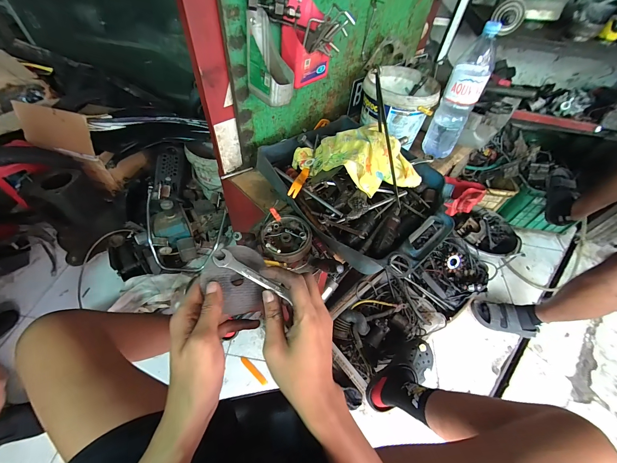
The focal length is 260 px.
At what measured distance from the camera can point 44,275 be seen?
45.19 inches

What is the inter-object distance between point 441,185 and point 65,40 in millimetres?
2052

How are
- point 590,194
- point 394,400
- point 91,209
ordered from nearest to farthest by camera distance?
point 394,400
point 91,209
point 590,194

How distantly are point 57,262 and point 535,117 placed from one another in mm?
2479

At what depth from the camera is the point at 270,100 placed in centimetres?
53.1

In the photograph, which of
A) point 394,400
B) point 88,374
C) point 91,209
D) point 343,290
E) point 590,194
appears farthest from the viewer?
point 590,194

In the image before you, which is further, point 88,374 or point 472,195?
point 472,195

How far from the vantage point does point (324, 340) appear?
27.7 centimetres

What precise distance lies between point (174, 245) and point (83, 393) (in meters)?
0.79

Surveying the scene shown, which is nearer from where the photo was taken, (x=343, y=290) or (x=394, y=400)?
(x=394, y=400)

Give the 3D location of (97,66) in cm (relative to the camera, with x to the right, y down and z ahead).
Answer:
(-108.4, -84.3, 133.4)

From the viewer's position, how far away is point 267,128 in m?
0.69

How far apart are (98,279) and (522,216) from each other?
2.29m

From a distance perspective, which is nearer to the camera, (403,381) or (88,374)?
(88,374)

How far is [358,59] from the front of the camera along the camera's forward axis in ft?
2.59

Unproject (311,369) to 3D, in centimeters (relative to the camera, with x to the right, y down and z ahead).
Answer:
(0.3, 14.0, 26.3)

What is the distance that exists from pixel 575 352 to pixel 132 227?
2.21 m

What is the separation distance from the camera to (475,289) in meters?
1.10

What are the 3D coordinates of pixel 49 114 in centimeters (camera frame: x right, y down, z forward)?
(-113.2, -51.0, 113.8)

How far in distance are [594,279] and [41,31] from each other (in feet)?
8.73

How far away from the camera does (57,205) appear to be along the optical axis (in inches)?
42.36

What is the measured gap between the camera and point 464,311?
1.19m

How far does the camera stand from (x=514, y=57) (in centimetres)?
158.9
